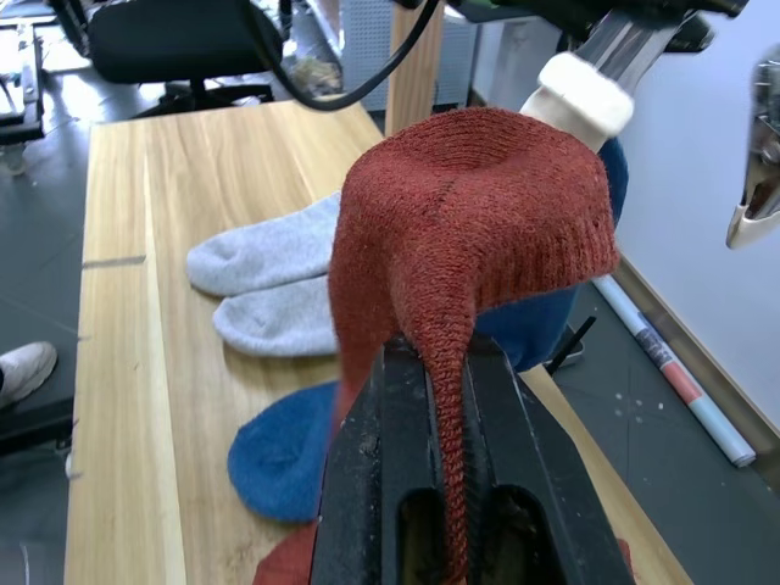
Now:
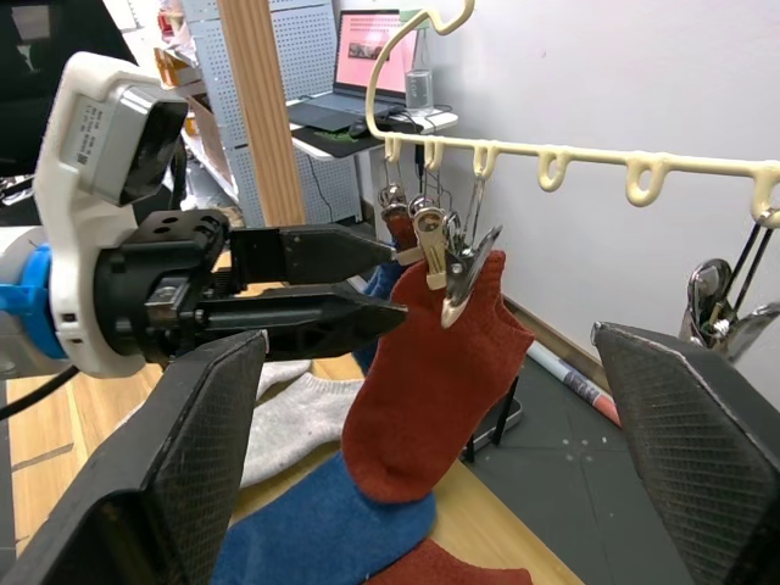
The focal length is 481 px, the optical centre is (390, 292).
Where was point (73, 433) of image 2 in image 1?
[146, 245]
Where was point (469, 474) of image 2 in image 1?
[573, 415]
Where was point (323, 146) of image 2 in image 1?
[459, 7]
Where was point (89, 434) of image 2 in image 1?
[161, 251]
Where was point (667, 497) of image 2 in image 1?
on the gripper
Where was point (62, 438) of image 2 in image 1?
[135, 247]
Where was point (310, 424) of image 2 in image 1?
hidden
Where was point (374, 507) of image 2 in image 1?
hidden
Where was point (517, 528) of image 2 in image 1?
[618, 491]
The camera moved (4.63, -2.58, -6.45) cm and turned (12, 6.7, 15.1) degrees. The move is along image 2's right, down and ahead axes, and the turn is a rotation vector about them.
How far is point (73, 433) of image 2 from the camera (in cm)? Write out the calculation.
Same point in image 1: (146, 245)
Lens distortion: small
Corrected for the turn = (146, 245) rotated by (-12, -6.7, -15.1) degrees = (76, 424)
Shift in y = 424 - 433 = -9 px, too small to triangulate
Depth by eye ≈ 41.6 cm
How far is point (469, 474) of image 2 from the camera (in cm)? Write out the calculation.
Same point in image 1: (573, 415)
Lens distortion: small
Corrected for the turn = (573, 415) rotated by (-12, -6.7, -15.1) degrees = (561, 473)
Shift in x = 561 - 469 = 92 px
Pixels from centre = 561 - 390 = 171 px
Depth = (focal length * move right - pixels from centre * move ahead) / shift = (481 * 4.63 - 171 * (-6.45)) / 92 = (2227.03 - (-1102.95)) / 92 = 3329.98 / 92 = 36.2 cm
